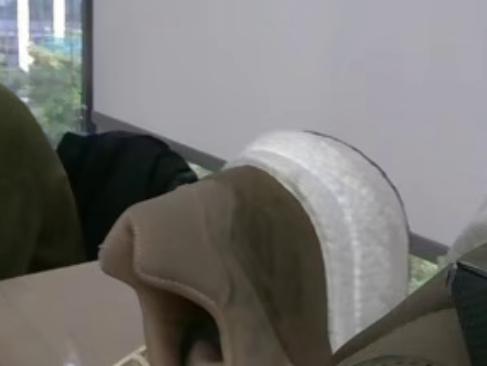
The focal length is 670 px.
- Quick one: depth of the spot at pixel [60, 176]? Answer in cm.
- ~90.3 centimeters
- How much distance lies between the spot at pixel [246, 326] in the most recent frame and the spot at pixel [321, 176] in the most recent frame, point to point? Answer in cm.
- ~5.8 centimeters
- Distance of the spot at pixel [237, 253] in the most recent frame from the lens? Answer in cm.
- ~23.0 centimeters
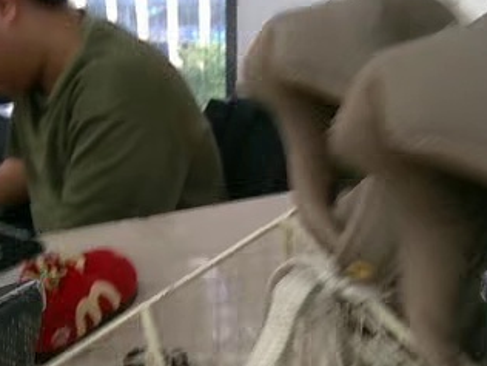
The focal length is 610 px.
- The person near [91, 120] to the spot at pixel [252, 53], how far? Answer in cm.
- ~64.7 centimeters
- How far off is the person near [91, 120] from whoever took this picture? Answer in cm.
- ~83.9 centimeters
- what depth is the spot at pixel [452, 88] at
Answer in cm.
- ~12.9 centimeters
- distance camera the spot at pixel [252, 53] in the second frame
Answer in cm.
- ~22.9 centimeters
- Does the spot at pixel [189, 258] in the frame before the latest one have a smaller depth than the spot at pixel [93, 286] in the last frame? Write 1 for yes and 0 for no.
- 1
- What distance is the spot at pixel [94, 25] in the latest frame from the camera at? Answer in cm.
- ~89.8 centimeters
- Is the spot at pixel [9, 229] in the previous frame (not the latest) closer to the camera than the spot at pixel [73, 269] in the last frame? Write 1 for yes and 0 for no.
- 0
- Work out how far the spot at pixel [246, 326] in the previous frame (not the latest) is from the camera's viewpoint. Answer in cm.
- ~22.3 centimeters
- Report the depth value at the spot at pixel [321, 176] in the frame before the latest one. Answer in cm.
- ~24.0 centimeters
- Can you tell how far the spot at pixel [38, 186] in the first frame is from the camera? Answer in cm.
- ~87.1 centimeters
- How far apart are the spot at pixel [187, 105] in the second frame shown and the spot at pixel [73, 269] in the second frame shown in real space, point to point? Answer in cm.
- ~44.9 centimeters
